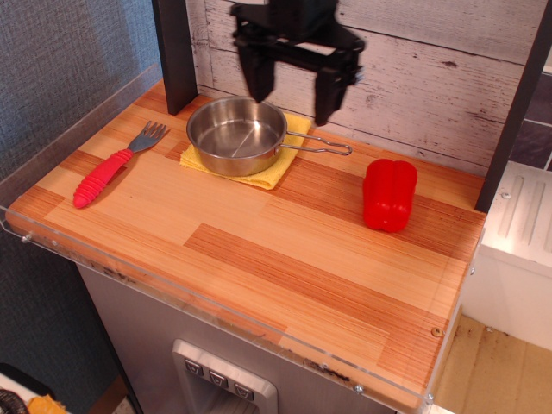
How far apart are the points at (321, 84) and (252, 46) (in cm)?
5.8
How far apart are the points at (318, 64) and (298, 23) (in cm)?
3.3
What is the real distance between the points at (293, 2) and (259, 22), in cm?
3.7
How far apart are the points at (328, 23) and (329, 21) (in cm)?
0.2
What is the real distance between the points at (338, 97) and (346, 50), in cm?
5.4
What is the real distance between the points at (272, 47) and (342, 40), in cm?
5.6
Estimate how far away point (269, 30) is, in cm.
35.0
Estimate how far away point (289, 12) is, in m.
0.331
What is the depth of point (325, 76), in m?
0.345
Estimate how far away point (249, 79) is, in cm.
38.8
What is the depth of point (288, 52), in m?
0.362
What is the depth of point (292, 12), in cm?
32.9
